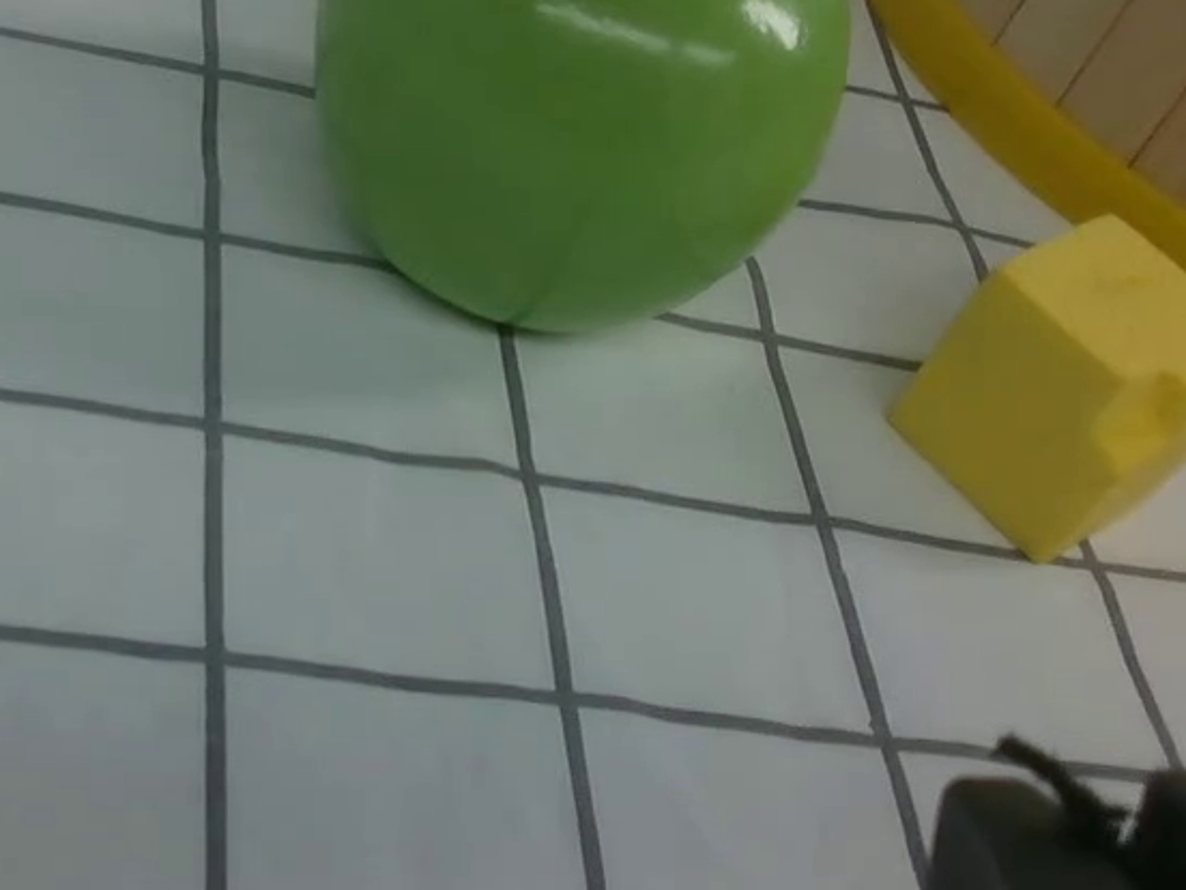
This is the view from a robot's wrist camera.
Estimate the yellow cube @ x=1090, y=370's real width, not how big it looks in the image.
approximately 47 millimeters
